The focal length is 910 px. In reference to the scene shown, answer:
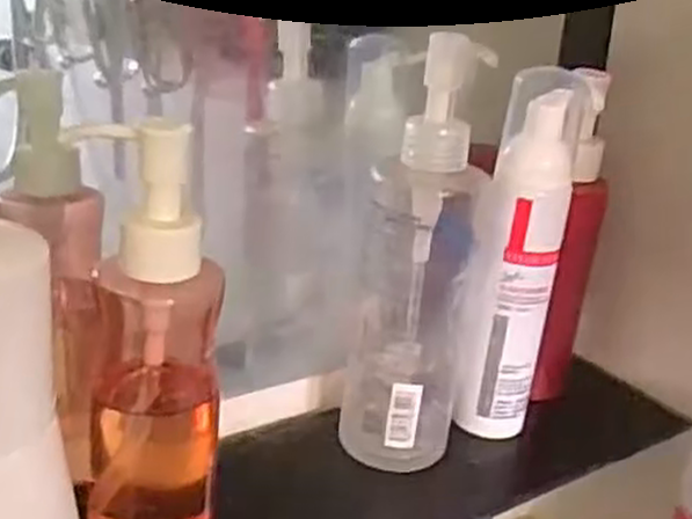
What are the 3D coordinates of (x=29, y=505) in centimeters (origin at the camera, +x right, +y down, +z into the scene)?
(-9.6, 7.5, 27.8)

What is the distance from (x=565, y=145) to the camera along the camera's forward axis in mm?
398

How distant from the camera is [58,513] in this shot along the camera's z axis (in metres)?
0.289

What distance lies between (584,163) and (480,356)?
10.6 cm

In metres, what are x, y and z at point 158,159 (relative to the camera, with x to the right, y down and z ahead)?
(-0.061, -0.032, 0.294)

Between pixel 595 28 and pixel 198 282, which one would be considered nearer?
pixel 198 282

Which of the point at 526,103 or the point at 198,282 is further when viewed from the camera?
the point at 526,103

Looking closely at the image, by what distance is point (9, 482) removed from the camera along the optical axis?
0.270 metres

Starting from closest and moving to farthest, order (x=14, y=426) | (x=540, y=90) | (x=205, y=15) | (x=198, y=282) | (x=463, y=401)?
(x=14, y=426), (x=198, y=282), (x=540, y=90), (x=463, y=401), (x=205, y=15)

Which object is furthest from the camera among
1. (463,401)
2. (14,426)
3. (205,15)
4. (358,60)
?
(205,15)

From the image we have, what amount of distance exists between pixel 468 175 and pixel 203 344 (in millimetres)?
136

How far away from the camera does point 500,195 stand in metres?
0.404

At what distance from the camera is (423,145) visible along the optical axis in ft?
1.213

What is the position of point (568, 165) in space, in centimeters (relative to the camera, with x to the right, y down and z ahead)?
(9.9, -4.2, 40.1)

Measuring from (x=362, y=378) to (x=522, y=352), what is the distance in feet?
0.261

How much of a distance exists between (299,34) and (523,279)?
15.9 cm

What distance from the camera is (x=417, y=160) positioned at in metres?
0.373

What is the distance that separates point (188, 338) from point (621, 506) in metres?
0.334

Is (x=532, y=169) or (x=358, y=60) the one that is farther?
(x=358, y=60)

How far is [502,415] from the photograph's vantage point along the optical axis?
0.436m

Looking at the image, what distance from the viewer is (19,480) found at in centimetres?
27.3

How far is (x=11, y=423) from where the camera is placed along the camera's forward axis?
26.7 centimetres

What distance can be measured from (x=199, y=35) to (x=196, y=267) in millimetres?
410
